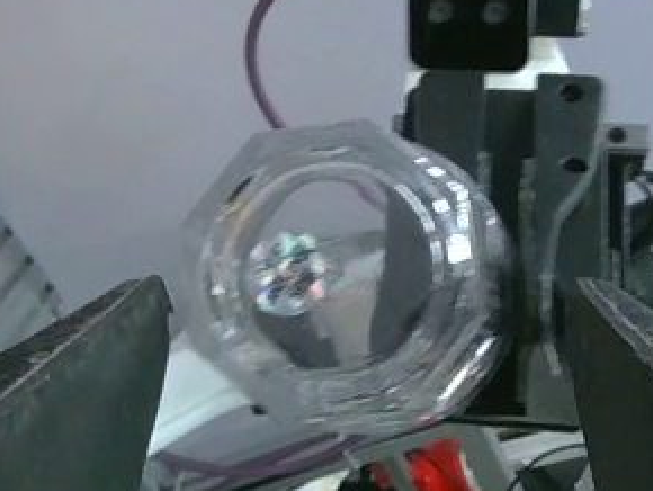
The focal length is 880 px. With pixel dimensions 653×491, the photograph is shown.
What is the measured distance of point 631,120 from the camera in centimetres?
61.9

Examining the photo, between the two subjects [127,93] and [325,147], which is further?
[127,93]

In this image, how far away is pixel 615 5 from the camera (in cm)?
57.7

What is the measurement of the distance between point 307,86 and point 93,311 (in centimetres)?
52.9

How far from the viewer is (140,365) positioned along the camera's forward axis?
5.57 inches

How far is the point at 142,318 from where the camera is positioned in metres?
0.143

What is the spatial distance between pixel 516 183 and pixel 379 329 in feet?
0.349

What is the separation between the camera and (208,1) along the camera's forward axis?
61.9cm

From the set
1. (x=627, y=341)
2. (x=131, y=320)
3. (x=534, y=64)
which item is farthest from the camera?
(x=534, y=64)

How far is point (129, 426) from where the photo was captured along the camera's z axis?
0.449ft

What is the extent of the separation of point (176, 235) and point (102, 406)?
614 millimetres

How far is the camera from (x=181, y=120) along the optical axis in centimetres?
67.1

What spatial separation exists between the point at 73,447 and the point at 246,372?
1.53 inches

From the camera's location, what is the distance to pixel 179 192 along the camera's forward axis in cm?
70.7

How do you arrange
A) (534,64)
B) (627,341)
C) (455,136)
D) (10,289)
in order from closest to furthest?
(627,341) < (455,136) < (534,64) < (10,289)

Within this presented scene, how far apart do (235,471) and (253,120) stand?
12.52 inches

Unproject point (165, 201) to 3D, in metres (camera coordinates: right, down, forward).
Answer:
(-0.127, -0.036, 0.712)

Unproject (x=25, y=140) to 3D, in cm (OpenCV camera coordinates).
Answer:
(-23.1, -8.2, 69.8)

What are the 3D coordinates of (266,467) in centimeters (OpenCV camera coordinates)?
(-5.0, 19.0, 77.4)

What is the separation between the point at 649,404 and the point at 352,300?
2.21 inches

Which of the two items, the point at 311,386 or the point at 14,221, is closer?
the point at 311,386

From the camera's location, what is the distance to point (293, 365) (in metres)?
0.146

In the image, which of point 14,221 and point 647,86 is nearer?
point 647,86
